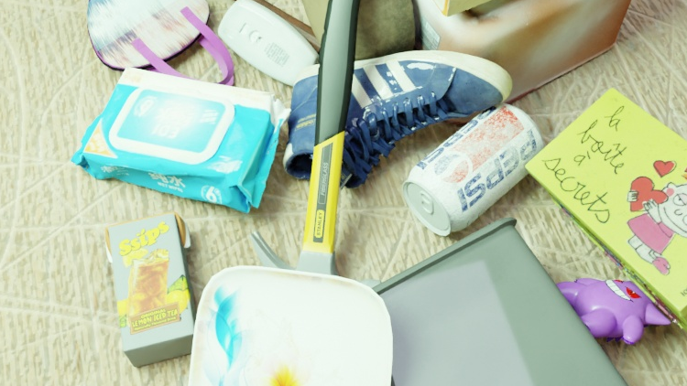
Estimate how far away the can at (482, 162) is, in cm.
83.5
